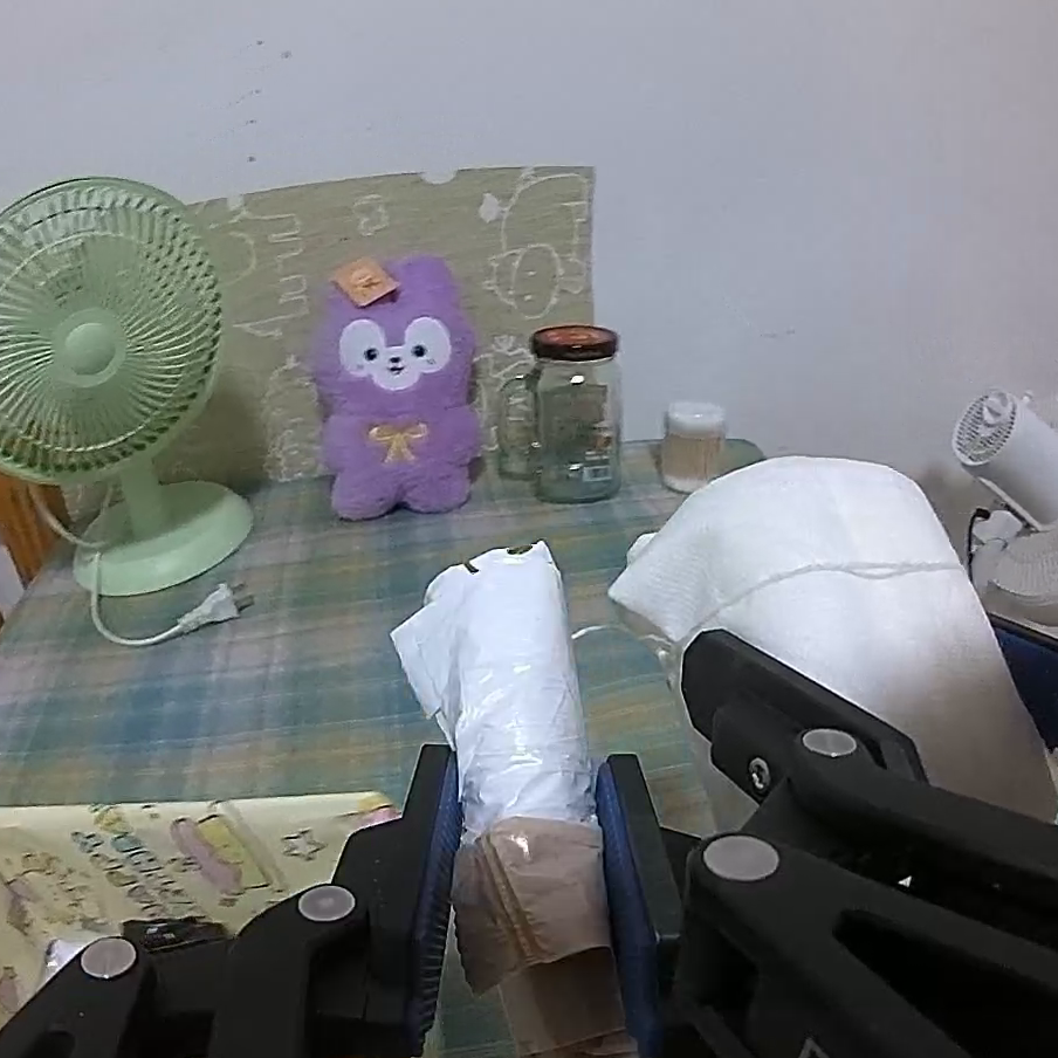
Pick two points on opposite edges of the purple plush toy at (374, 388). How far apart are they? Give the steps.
Physical size ~ 12.6 cm
Edges: (321, 394), (469, 379)
Size in pixels = sqrt((469 - 321)**2 + (394 - 379)**2) = 149 px
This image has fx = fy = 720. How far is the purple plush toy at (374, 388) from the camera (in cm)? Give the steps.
Depth = focal length * physical size / size in pixels = 720 * 12.6 / 149 = 60.9 cm
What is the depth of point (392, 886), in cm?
8.2
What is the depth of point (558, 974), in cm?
9.5
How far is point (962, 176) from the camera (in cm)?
61.2
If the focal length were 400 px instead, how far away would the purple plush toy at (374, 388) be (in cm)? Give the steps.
Depth = focal length * physical size / size in pixels = 400 * 12.6 / 149 = 33.8 cm
